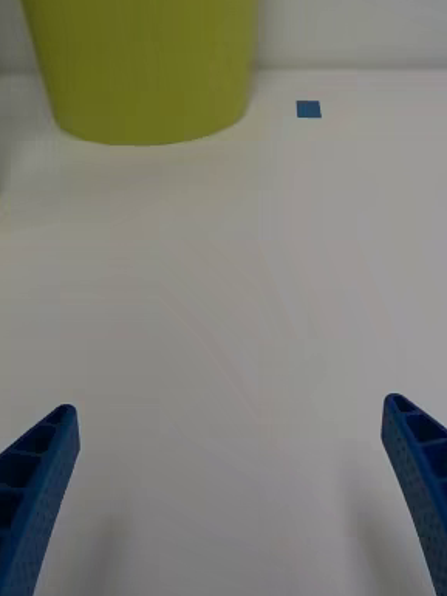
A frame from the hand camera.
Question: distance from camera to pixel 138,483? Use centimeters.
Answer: About 21 cm.

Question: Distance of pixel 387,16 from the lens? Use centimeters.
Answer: About 53 cm.

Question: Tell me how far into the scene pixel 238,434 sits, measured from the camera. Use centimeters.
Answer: About 23 cm.

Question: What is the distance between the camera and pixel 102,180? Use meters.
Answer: About 0.39 m.

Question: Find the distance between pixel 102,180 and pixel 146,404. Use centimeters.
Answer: About 20 cm.

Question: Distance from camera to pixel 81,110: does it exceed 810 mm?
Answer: No.

